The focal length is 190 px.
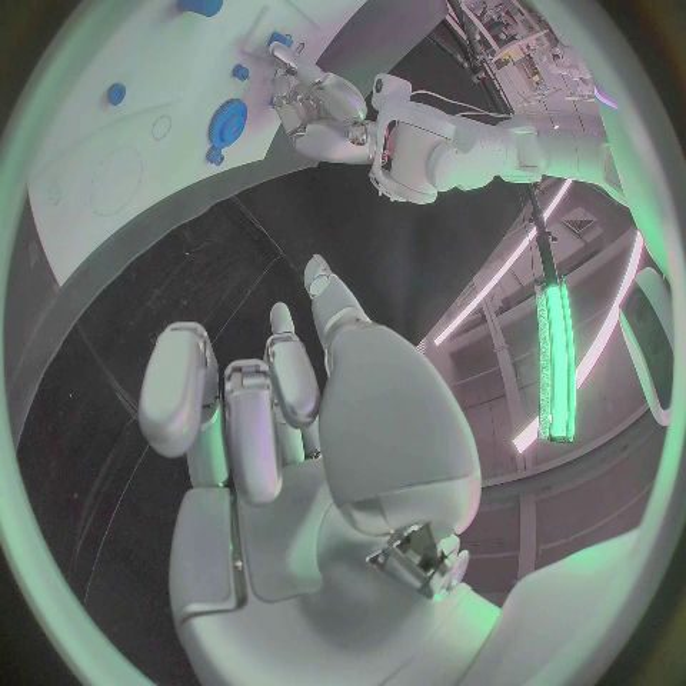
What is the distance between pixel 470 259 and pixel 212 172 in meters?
1.482

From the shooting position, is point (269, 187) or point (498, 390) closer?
point (269, 187)

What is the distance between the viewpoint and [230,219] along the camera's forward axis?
0.850 meters

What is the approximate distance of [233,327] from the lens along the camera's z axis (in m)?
0.795

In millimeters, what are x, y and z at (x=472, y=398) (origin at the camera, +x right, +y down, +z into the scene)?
(1945, 633, 2332)

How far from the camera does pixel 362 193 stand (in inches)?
35.60

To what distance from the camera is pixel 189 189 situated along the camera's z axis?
0.219 meters

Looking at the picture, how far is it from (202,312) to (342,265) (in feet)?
2.617

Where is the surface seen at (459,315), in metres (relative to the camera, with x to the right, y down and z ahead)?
(1.626, -0.294, 2.251)

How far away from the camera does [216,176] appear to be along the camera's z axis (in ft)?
0.856

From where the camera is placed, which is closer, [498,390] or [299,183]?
[299,183]

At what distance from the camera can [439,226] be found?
101.7cm

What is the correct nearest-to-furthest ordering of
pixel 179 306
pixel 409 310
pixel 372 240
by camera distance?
pixel 179 306 → pixel 372 240 → pixel 409 310

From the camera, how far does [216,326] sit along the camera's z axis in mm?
749

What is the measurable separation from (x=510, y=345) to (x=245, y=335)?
315.7cm

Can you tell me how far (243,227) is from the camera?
2.931 ft

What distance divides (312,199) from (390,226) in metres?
0.461
